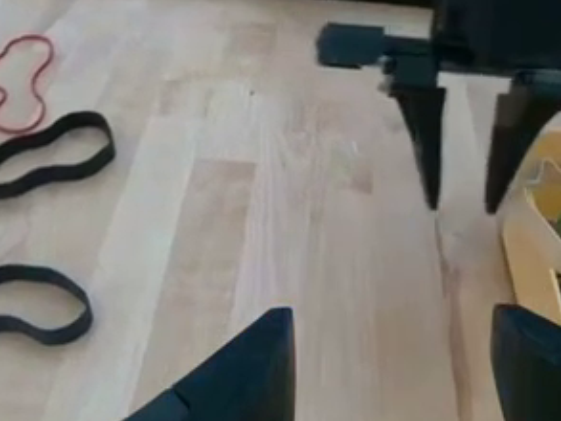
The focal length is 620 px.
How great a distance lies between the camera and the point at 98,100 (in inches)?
21.39

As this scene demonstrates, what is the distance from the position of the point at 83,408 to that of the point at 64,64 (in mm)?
345

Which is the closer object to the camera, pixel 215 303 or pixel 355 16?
pixel 215 303

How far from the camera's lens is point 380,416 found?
1.148ft

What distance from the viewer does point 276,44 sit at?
61.9 cm

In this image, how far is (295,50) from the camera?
613mm

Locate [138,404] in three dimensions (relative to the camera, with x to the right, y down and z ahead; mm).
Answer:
(-78, 109, 352)

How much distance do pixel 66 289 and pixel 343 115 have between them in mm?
272

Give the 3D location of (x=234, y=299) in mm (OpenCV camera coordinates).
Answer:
(-29, 58, 405)

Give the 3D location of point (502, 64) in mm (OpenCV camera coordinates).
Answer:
(111, -73, 301)

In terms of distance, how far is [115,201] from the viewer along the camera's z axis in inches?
18.13

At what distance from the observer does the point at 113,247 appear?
1.415 ft

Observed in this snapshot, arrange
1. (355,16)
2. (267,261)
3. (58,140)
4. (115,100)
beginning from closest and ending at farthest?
(267,261) < (58,140) < (115,100) < (355,16)

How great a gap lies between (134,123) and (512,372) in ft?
1.539

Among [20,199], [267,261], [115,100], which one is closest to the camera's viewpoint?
[267,261]

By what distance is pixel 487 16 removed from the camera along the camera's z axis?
286mm

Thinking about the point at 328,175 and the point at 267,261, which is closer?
the point at 267,261

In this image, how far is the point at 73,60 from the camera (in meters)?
0.583

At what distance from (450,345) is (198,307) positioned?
162 mm

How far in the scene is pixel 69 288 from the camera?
1.309 ft

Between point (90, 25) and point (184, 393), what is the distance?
24.16 inches

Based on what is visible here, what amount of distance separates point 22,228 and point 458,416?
31.2 centimetres

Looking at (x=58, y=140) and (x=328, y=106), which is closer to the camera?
(x=58, y=140)
